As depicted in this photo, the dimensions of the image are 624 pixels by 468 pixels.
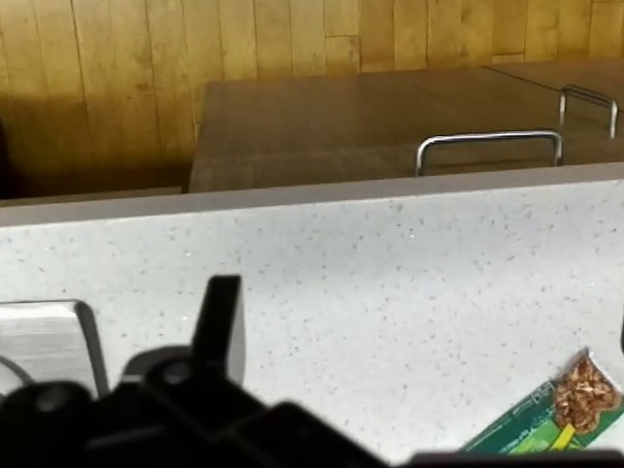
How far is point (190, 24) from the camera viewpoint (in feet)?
3.794

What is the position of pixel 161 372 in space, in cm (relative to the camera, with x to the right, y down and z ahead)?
(-2.4, 2.2, 11.4)

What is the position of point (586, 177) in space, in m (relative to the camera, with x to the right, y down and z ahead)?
(0.151, -0.031, 0.393)

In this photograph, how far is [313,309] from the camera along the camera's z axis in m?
0.393

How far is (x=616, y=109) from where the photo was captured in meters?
0.714

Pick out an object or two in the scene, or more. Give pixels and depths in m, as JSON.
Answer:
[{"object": "bar", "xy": [579, 401], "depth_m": 0.417}]

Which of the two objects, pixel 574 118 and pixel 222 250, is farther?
pixel 574 118

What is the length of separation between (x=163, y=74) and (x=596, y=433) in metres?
0.943

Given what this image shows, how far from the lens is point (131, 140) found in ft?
3.963

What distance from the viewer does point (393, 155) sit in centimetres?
59.5

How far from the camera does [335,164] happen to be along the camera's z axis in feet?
1.901

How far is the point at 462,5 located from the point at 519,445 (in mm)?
952

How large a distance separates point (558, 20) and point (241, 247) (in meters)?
1.046

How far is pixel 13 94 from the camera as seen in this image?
1159 mm

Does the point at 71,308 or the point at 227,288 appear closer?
the point at 227,288

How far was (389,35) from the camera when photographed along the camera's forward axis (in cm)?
120.3

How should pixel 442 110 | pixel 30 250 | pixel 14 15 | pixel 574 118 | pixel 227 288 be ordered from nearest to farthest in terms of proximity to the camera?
pixel 227 288 → pixel 30 250 → pixel 574 118 → pixel 442 110 → pixel 14 15

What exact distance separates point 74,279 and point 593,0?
1.138m
